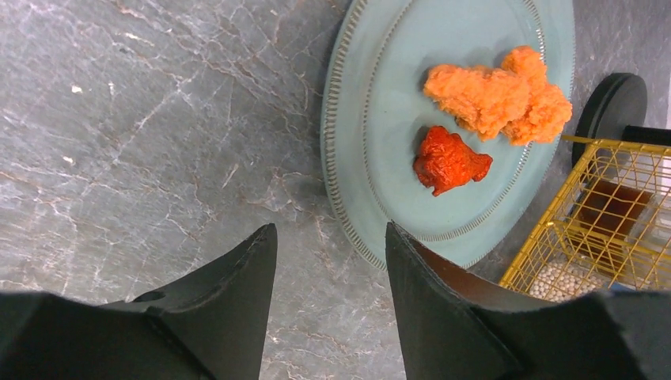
Checking: how far is the plate at pixel (380, 118) from my camera right now (metres)? No need to be exact. Format: JSON
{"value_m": 0.19}
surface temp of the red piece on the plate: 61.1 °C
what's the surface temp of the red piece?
61.1 °C
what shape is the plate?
It's round with a patterned rim.
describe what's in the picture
Two dark gripper fingers point at a pale blue-green plate holding an orange lumpy piece and a smaller red one that look like fried food, on a grey veined surface next to a yellow wire basket with items in it.
Check the photo: how much farther is the spot at pixel (320, 298) than the spot at pixel (206, 348) (metres)? No need to be exact. Format: JSON
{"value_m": 0.15}
So how far away from us is the spot at pixel (400, 176) in this picture (metres)? No need to be exact. Format: JSON
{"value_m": 0.21}
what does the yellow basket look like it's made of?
It looks like metal wire.
